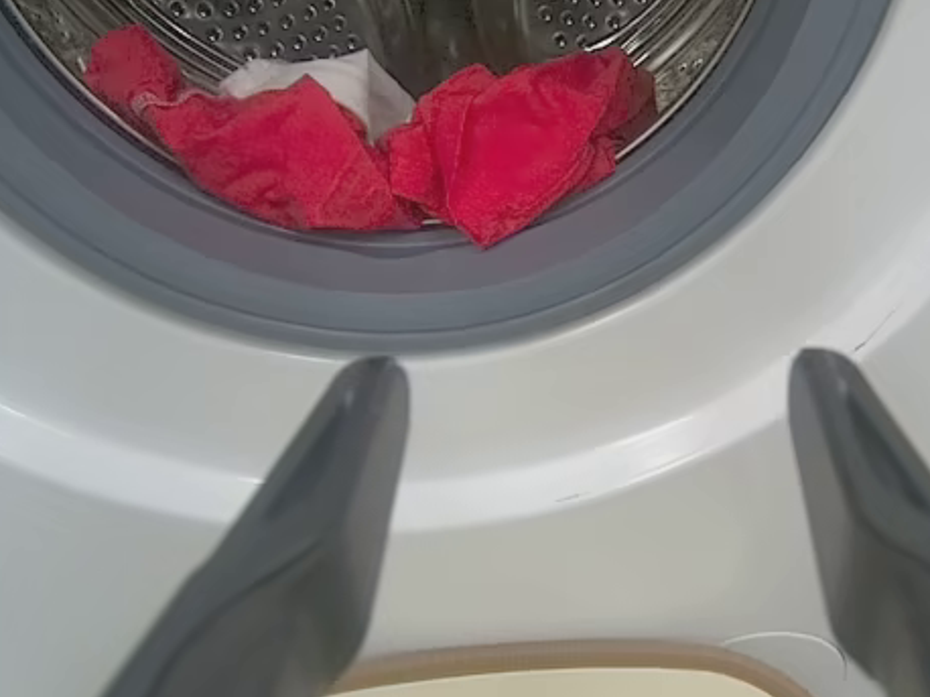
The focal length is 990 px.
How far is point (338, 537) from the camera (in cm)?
8.5
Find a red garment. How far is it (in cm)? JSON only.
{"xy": [508, 143], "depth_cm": 41.6}
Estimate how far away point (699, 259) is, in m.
0.390
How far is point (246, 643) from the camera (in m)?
0.075
